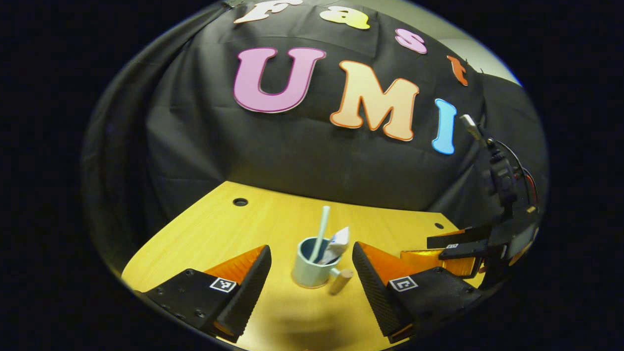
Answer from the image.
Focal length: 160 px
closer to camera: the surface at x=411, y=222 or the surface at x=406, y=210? The nearer one is the surface at x=411, y=222.
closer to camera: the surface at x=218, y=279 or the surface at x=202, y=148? The nearer one is the surface at x=218, y=279.
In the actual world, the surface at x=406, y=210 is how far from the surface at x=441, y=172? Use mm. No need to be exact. Roughly 285 millimetres.
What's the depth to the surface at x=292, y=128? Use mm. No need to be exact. The camera is 518 millimetres from the surface at x=292, y=128.
